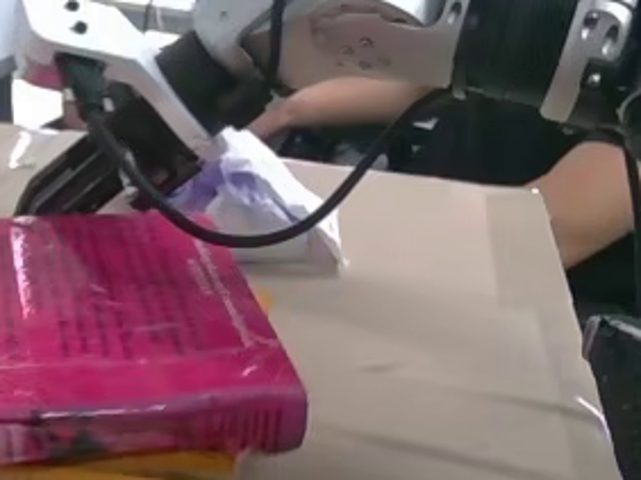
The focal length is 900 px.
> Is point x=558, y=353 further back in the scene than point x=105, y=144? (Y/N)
Y.
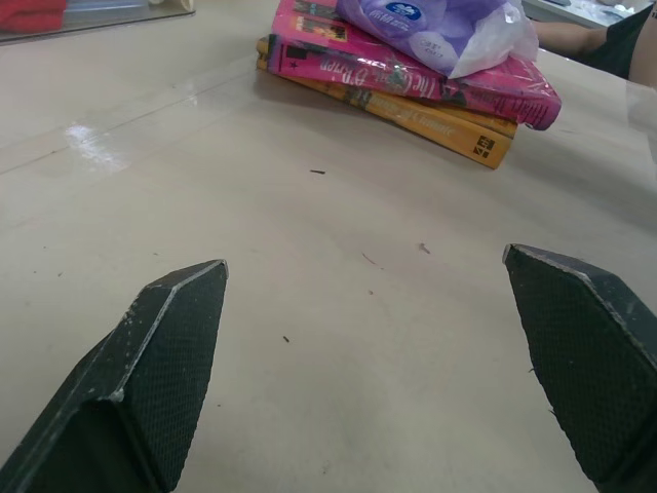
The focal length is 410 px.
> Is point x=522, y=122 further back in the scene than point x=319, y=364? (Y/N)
Y.
